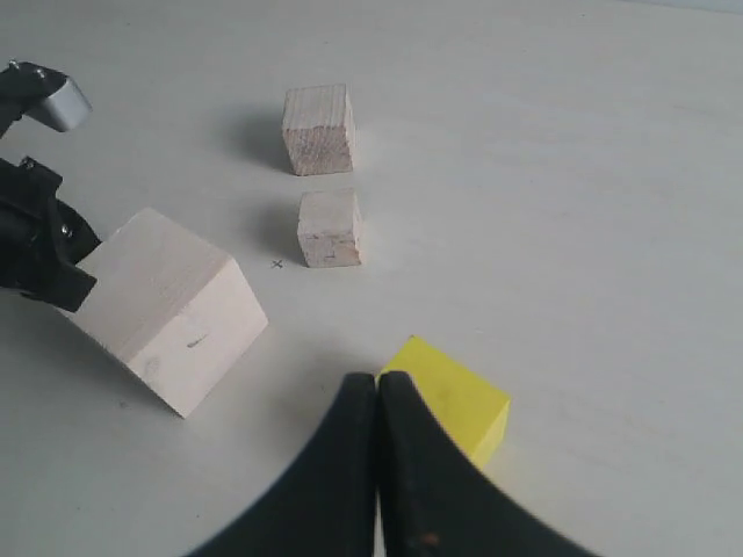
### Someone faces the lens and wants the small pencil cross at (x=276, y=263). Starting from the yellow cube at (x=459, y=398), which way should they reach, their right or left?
right

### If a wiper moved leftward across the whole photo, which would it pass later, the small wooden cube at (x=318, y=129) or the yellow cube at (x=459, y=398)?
the small wooden cube

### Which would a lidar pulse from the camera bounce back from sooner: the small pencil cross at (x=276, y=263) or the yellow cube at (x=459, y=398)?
the yellow cube

